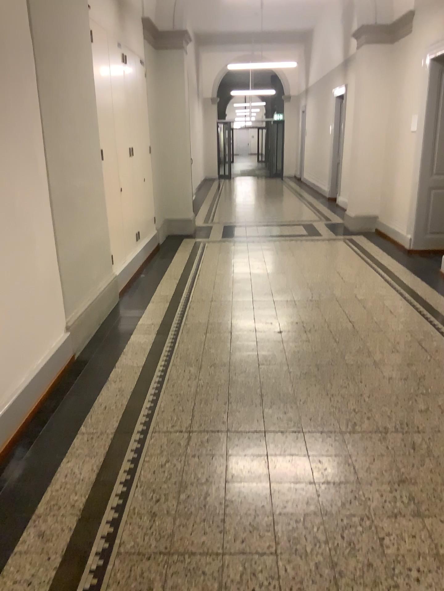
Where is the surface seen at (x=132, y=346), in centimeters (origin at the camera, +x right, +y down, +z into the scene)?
(-70, 45, 385)

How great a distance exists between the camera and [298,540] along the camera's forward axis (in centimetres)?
192

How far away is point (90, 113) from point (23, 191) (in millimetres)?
1650

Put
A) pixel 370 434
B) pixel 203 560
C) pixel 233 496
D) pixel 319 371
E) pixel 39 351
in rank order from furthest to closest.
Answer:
pixel 319 371 → pixel 39 351 → pixel 370 434 → pixel 233 496 → pixel 203 560

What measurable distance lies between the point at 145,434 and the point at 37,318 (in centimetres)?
98

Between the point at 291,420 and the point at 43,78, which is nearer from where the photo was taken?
the point at 291,420

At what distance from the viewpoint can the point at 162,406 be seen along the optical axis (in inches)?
116

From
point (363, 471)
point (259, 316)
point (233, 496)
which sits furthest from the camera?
point (259, 316)

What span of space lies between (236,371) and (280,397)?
1.51ft

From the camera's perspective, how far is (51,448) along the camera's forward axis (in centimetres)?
253

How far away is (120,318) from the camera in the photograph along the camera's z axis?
14.6 feet

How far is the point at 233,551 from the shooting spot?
187 centimetres

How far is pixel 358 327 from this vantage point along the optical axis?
161 inches

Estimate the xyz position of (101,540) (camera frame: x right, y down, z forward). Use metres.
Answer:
(-0.47, 0.99, 1.93)

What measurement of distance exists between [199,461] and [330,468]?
0.63m

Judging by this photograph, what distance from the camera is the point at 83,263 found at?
3.96m

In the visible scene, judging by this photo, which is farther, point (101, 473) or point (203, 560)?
point (101, 473)

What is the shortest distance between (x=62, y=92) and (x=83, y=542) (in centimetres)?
290

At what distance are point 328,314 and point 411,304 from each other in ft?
2.83

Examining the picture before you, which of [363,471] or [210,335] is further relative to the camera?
[210,335]

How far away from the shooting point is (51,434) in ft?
8.70

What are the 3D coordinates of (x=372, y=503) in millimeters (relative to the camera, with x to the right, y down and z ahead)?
(649, 921, 2111)

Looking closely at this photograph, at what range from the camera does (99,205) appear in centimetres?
437
